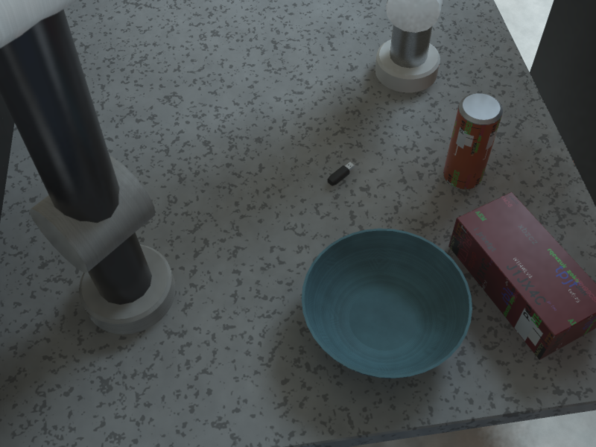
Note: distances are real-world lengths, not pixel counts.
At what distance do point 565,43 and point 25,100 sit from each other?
1.237m

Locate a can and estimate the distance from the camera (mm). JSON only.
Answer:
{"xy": [471, 140], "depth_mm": 838}

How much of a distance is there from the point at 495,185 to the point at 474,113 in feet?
0.474

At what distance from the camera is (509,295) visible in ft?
2.550

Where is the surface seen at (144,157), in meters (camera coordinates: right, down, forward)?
(-0.219, -0.094, 0.968)

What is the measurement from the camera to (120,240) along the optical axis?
0.690 meters

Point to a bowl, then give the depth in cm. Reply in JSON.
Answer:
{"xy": [387, 303], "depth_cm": 81.8}

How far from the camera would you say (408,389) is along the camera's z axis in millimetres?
759

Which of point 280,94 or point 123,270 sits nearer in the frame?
point 123,270

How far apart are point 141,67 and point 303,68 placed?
0.259 m

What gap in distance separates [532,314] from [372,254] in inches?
7.75

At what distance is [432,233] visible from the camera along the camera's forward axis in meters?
0.880

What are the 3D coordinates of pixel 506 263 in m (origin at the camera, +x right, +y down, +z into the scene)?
(0.239, 0.046, 0.777)

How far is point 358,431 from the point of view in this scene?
0.733 m

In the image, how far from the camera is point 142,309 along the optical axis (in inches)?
30.96

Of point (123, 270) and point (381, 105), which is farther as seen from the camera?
point (381, 105)

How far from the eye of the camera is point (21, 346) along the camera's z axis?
80.2 cm

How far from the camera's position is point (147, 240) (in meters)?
0.885

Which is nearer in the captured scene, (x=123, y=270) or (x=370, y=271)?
(x=123, y=270)
